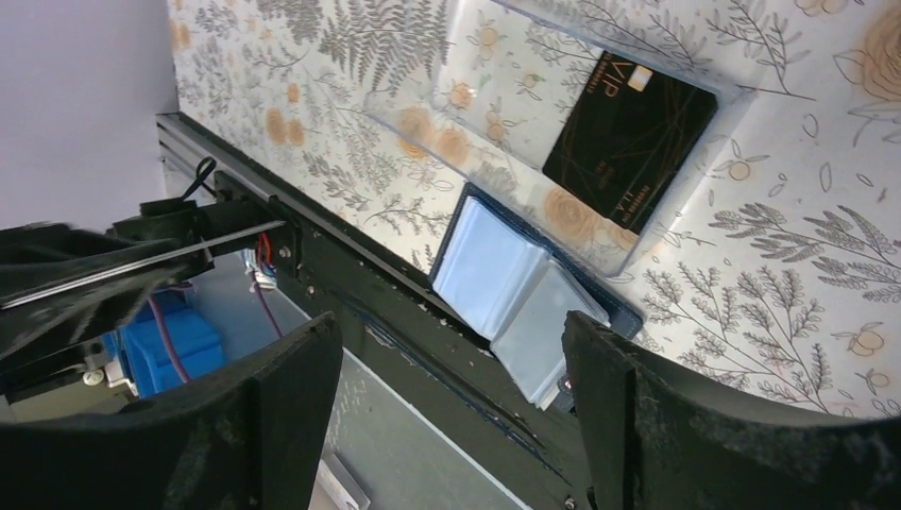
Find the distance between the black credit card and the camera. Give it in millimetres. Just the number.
245
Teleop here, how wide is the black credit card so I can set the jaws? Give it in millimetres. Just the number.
68
